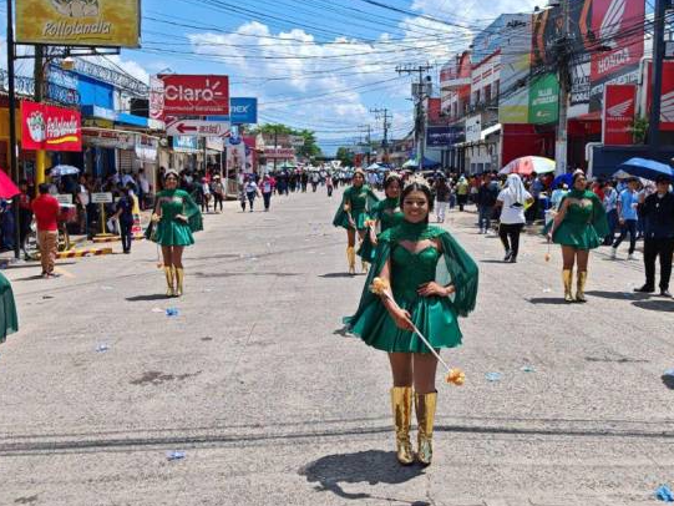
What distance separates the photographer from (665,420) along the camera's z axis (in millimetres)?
6187

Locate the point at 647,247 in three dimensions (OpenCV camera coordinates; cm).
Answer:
(465, -8, 1256)

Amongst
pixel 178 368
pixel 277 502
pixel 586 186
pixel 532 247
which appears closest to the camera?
pixel 277 502

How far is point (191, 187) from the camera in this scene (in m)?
33.8

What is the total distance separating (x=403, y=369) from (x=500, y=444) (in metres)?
1.02

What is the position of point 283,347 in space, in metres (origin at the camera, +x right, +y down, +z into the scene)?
(-0.56, 0.98, 8.79)

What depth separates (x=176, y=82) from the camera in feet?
149

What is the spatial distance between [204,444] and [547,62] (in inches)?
1200

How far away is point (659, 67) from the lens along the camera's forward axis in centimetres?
2681

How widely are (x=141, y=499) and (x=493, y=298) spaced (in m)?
8.00

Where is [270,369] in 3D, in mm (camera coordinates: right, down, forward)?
(-614, 1085, 7819)

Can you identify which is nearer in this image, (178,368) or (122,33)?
(178,368)

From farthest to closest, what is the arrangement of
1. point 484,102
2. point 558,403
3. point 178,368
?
1. point 484,102
2. point 178,368
3. point 558,403

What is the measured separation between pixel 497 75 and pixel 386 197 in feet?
172

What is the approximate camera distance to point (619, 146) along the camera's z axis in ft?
98.2

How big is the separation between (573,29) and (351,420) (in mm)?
41420

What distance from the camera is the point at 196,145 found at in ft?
162

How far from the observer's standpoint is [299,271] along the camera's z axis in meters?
15.5

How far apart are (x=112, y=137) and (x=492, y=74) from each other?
41.0 metres

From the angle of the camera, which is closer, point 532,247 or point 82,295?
point 82,295

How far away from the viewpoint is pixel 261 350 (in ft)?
28.3

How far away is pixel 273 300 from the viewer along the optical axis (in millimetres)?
11960

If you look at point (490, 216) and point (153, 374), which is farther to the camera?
point (490, 216)
